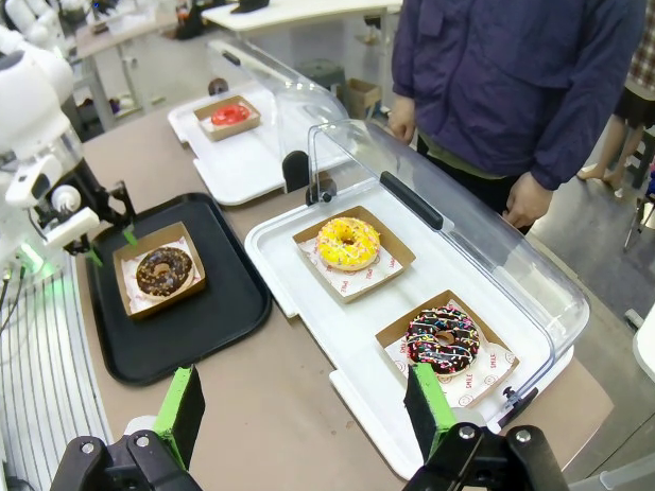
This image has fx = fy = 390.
> I'm wondering how far the point at (31,433) is from the sprinkled donut at (442,338). A rough figure will do. Spell it out.
sixty-five centimetres
> please estimate depth for the yellow-iced donut at (347,241)
A rough figure will do. Spell it out.
fifty-nine centimetres
> The point at (582,214) vs the point at (210,415): is the first one nearer the camera? (Y/N)
N
> How much distance separates the camera from the sprinkled donut at (442,338)? A rough figure will do. Spell it out.
forty-five centimetres
